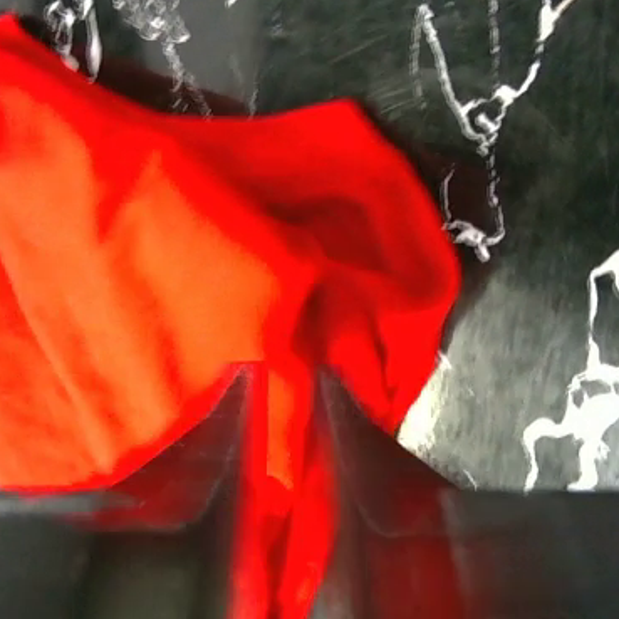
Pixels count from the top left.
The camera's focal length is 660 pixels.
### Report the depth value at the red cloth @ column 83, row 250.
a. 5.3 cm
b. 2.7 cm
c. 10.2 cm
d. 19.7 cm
d

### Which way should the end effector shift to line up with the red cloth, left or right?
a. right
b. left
b

